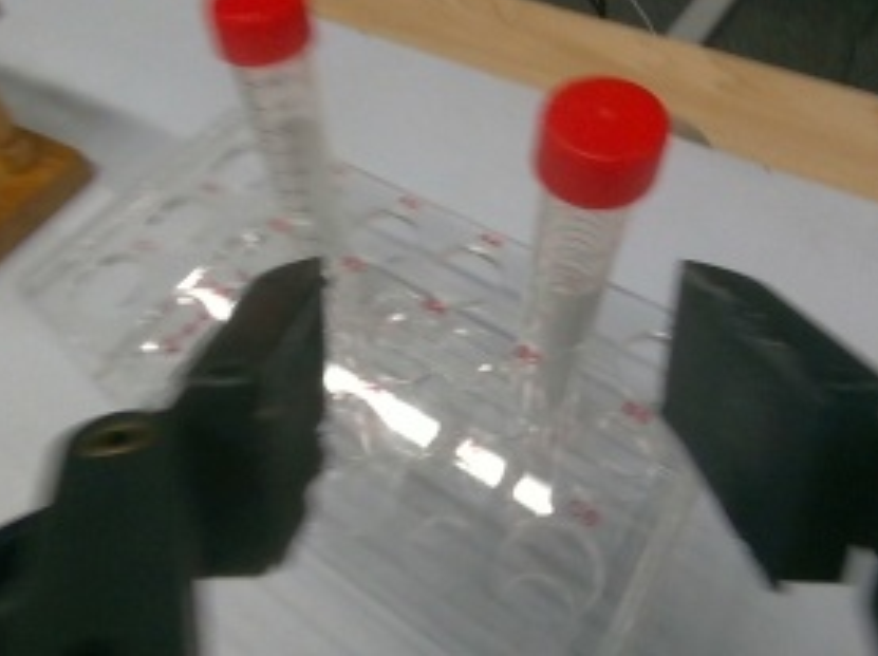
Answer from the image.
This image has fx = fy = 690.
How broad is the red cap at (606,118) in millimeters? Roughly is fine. 18
